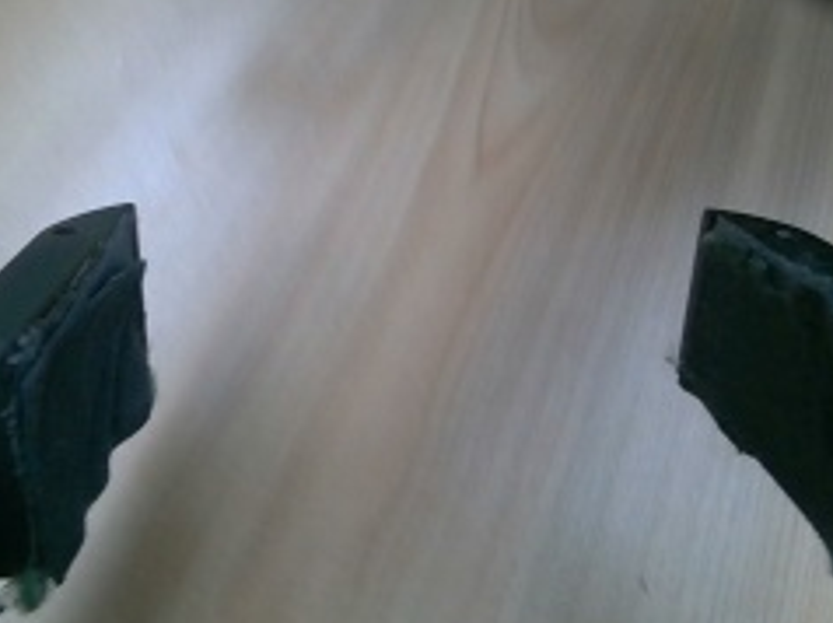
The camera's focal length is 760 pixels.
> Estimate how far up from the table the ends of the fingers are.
0.049 meters.
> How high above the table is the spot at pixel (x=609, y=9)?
0.000 meters.
